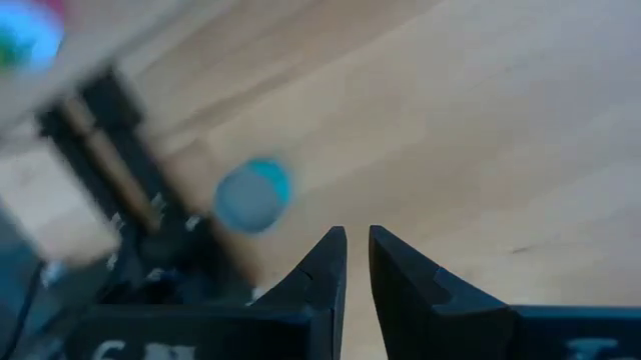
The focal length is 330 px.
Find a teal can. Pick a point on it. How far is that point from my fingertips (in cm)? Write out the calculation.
Where the fingertips would meet: pixel (353, 240), depth ≈ 11.0 cm
Teal can: pixel (253, 194), depth ≈ 29.6 cm
Forward = object depth − fingertip depth = 29.6 − 11.0 = 18.6 cm
Right of the fingertips ≈ -7.4 cm
Down from the fingertips ≈ -0.9 cm
Straight-line distance = √(forward² + right² + down²) = √(18.6² + (-7.4)² + (-0.9)²) = 20.0 cm
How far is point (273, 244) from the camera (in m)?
0.345
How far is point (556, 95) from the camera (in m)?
0.272
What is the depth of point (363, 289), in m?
0.351
